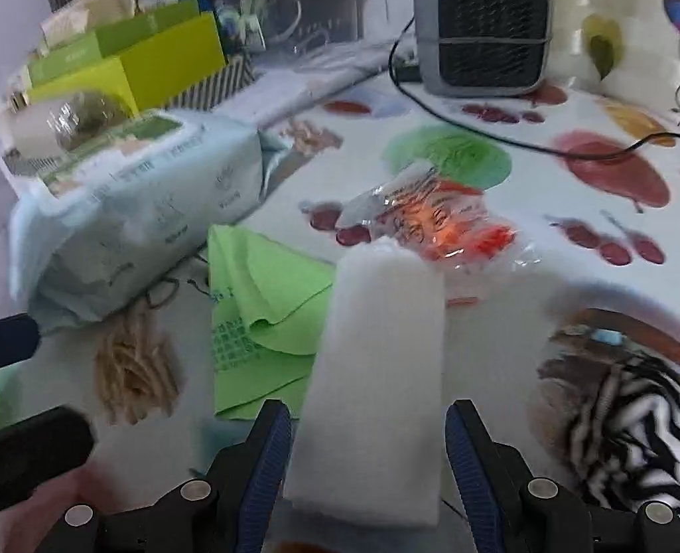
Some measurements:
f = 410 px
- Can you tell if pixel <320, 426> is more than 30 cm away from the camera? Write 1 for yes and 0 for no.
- 0
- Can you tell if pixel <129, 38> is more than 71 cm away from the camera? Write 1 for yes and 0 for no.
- 0
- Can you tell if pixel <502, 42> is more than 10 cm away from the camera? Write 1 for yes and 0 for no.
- 1
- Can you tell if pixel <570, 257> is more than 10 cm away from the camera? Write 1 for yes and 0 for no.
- 1
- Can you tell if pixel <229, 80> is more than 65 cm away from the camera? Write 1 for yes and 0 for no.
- 0
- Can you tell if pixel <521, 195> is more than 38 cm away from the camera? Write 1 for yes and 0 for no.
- 0
